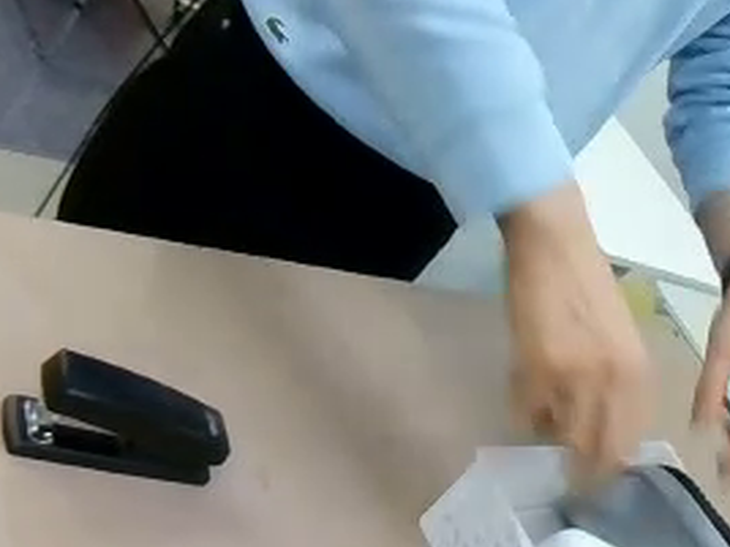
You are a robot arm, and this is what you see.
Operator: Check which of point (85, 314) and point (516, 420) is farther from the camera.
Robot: Point (516, 420)
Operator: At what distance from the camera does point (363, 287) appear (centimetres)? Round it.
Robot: 80 centimeters
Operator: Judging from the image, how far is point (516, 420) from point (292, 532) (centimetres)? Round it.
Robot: 31 centimeters
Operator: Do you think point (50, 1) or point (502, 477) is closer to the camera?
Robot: Point (502, 477)
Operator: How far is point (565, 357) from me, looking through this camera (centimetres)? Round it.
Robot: 54 centimeters
